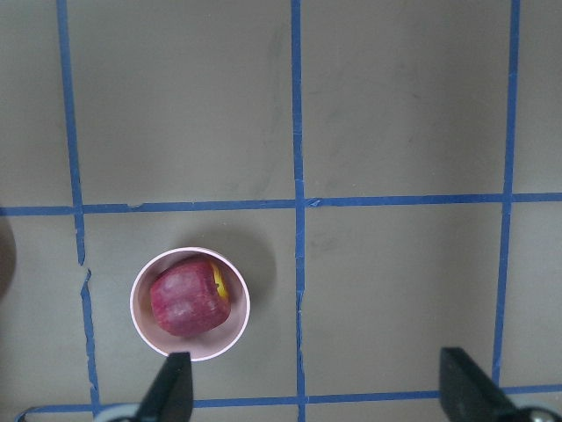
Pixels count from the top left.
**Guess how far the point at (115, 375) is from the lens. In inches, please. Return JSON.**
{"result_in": 18.7}

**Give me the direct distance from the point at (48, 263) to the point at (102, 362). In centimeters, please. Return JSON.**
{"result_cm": 13.0}

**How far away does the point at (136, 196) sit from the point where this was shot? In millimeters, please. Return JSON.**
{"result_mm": 445}

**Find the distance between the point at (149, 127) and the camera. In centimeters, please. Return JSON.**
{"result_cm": 43.4}

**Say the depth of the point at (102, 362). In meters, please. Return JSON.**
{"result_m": 0.472}

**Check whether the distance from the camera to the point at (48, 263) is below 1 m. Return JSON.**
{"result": true}

